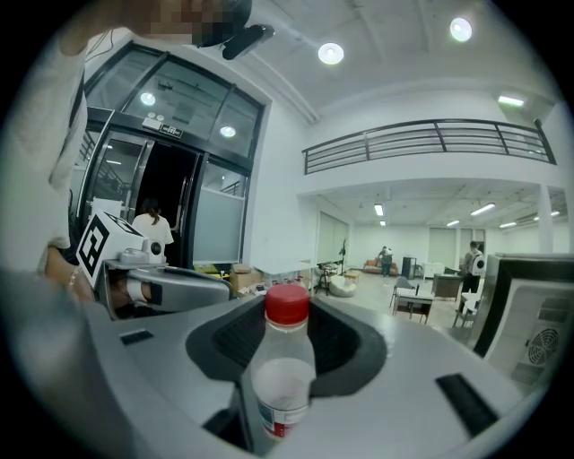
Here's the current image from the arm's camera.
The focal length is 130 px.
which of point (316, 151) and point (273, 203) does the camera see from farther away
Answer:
Point (316, 151)
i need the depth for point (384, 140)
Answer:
6.9 feet
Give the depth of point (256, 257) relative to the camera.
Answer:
7.9 feet
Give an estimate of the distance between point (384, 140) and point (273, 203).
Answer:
8.7 feet
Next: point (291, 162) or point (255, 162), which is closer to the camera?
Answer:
Point (255, 162)
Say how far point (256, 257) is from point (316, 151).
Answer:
9.6 feet
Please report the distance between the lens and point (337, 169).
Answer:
8.4 feet
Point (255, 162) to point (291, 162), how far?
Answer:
3.1 feet
